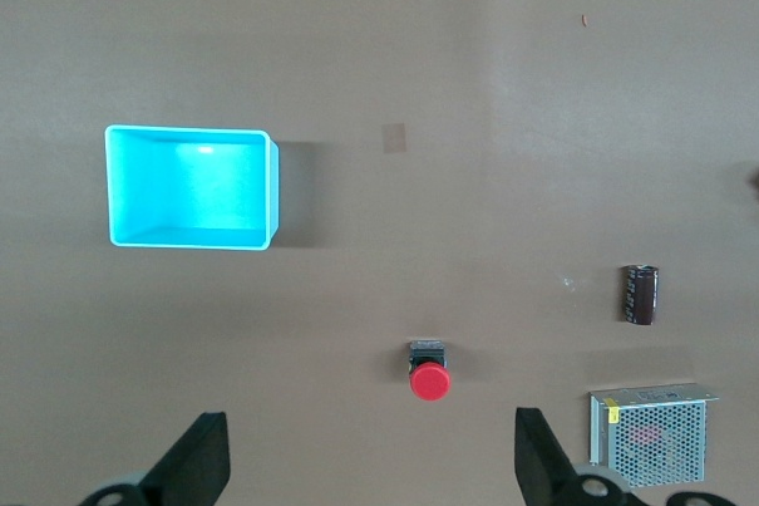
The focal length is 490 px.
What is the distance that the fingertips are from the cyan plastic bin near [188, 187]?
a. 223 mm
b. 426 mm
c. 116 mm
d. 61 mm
b.
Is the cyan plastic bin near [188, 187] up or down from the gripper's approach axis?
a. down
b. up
b.
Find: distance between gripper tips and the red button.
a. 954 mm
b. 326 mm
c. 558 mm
b.
